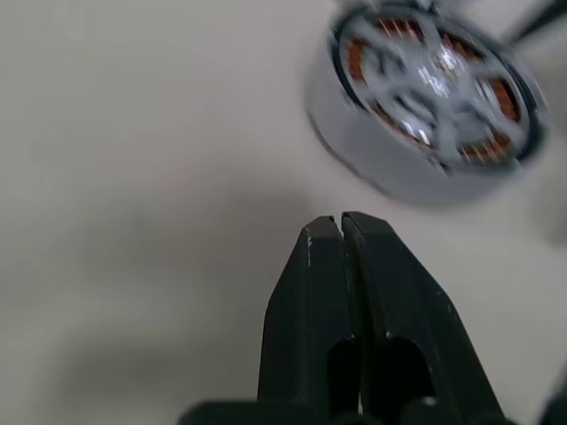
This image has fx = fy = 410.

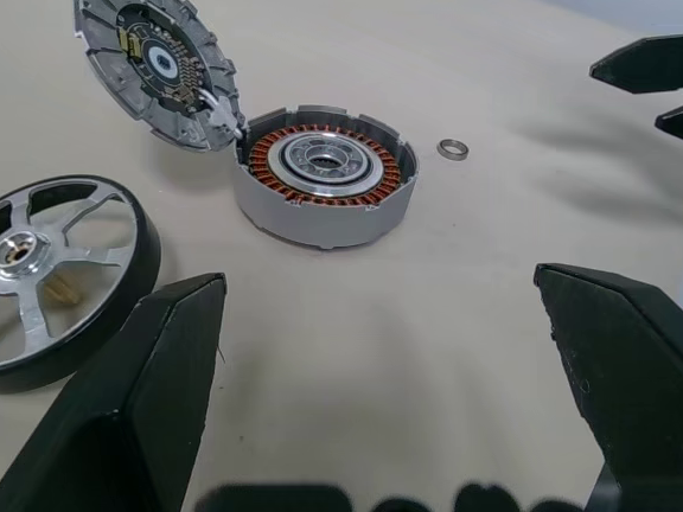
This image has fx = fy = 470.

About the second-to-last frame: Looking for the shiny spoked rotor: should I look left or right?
right

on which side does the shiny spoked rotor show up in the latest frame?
left

